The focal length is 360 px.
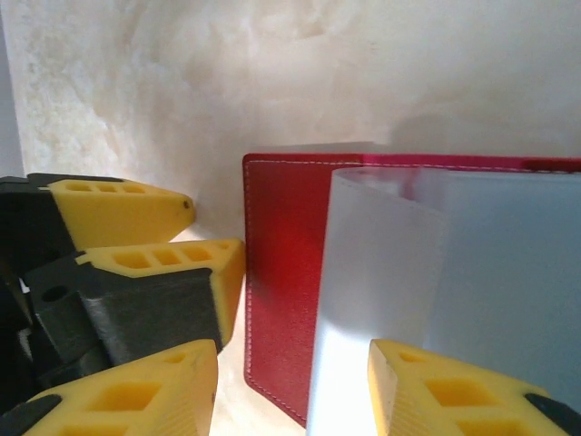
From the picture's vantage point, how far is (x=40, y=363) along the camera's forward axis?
10.1 centimetres

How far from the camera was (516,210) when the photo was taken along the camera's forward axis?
0.077 m

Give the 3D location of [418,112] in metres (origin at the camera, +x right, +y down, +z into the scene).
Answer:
(0.035, -0.030, 0.097)

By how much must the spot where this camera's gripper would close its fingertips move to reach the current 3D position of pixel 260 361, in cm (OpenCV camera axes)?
(-1.4, 2.8, 6.7)

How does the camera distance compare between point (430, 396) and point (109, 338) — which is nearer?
point (430, 396)

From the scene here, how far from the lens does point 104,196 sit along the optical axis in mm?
155

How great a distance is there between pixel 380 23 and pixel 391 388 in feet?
0.312

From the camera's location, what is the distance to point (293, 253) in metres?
0.133

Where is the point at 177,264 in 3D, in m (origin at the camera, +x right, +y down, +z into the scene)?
(-0.037, 0.014, 0.117)

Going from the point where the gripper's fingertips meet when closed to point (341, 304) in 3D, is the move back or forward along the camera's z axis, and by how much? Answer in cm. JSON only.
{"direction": "forward", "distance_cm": 1.8}

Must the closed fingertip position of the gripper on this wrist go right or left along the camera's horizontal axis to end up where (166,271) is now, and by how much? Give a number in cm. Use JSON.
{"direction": "left", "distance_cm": 3.9}

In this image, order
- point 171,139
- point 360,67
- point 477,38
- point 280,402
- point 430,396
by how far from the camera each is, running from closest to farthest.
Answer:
1. point 430,396
2. point 477,38
3. point 360,67
4. point 280,402
5. point 171,139

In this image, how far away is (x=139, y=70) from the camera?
0.667 feet

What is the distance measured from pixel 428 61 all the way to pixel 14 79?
1.656 feet

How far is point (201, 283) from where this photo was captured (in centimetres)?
11.3

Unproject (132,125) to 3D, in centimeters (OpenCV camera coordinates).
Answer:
(-9.8, -6.0, 22.0)

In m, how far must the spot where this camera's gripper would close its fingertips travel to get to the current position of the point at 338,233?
0.037

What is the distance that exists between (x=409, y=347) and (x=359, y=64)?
0.081 m

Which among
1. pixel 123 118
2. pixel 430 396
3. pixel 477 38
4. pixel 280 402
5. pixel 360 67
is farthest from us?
pixel 123 118

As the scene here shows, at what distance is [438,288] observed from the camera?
0.090 metres

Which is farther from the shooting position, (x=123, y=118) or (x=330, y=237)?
(x=123, y=118)

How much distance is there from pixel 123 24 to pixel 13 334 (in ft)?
0.592

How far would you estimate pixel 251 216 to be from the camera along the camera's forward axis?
0.147 m

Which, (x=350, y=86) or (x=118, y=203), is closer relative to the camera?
(x=350, y=86)

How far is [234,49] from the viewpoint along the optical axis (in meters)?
0.144

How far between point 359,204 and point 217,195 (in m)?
0.088

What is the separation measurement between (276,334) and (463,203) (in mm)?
95
